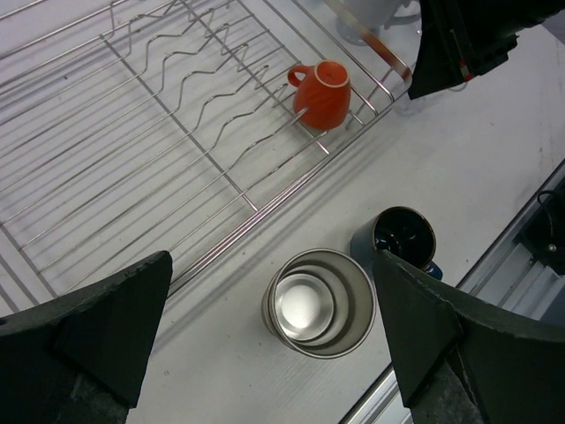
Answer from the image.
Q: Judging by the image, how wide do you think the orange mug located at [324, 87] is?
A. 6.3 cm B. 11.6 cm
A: A
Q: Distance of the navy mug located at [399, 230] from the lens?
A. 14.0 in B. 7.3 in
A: A
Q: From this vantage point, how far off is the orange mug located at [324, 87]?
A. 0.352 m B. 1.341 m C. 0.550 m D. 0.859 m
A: A
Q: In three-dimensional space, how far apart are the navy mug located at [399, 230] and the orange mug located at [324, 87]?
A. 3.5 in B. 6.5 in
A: B
